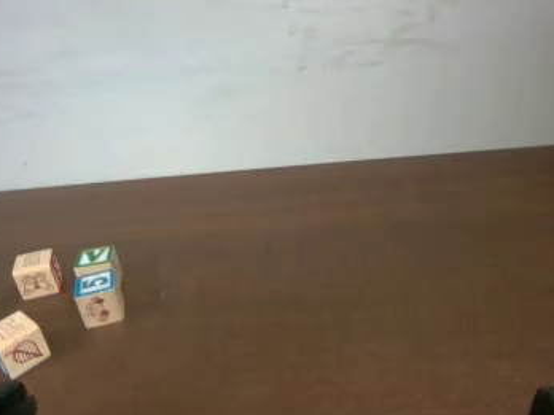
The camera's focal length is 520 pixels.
> Looking at this photo, would you say the point at (159, 245) is nearer to the camera than the point at (433, 307)? Return a boolean.
false
> Where along the depth axis is the point at (457, 309), counting from the camera?
Roughly 370 mm.
> Can you tell if the point at (365, 80) is more than 400 mm away from the camera? Return a boolean.
true
> Please report the distance between the lens and the point at (249, 102).
597 mm or so.
> distance camera the point at (0, 317)
Roughly 418 mm from the viewpoint.
> what depth is the point at (27, 363) at
The depth is 359 mm.
> Distance of the point at (249, 102) relative to the point at (0, 317)?
Just about 337 mm.
